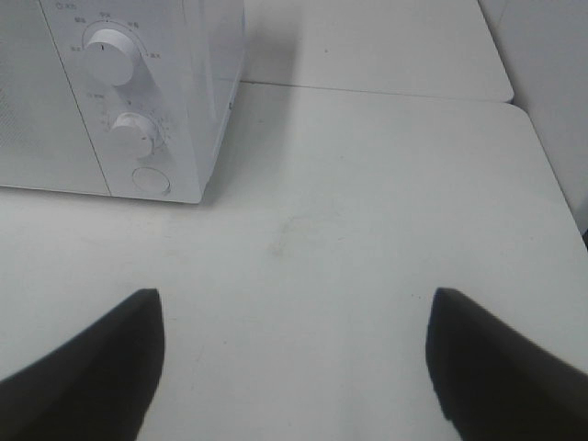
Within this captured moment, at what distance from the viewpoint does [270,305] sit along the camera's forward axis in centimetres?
40.7

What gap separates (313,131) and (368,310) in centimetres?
24.7

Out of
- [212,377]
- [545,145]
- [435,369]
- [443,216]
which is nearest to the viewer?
[435,369]

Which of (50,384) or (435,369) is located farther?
(435,369)

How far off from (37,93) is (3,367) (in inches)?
8.55

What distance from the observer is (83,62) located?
0.33 meters

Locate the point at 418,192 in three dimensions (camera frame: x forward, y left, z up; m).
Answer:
(0.512, -0.138, 0.011)

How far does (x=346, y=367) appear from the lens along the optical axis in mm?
373

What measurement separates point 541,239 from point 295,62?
39.2 cm

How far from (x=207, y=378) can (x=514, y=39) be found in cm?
62.4

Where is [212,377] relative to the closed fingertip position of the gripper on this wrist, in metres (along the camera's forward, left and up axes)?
(0.242, 0.064, -0.106)

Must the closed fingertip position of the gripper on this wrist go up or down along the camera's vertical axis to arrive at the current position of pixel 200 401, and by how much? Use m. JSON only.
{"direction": "down", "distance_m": 0.119}

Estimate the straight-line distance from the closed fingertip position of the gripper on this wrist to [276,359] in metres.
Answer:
0.27

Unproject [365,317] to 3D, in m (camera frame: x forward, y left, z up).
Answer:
(0.405, -0.062, -0.101)

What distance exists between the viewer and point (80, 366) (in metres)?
0.08

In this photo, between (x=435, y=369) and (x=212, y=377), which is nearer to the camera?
(x=435, y=369)

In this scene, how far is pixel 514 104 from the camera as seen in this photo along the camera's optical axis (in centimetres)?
66.0

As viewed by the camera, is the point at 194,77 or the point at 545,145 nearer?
the point at 194,77

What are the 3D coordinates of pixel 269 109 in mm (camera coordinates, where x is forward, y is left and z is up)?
(594, 32, 120)

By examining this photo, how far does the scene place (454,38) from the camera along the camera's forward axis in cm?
71.6

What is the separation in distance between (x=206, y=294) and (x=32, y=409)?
352 millimetres

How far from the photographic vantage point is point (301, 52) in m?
0.68

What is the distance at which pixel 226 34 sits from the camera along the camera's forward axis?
492 mm

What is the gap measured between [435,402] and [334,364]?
8.1 centimetres

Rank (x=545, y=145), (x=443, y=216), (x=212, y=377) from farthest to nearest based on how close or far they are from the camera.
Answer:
(x=545, y=145)
(x=443, y=216)
(x=212, y=377)

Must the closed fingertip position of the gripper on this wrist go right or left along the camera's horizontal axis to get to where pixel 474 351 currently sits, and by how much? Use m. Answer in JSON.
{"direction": "right", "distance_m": 0.037}

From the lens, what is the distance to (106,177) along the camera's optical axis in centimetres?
44.3
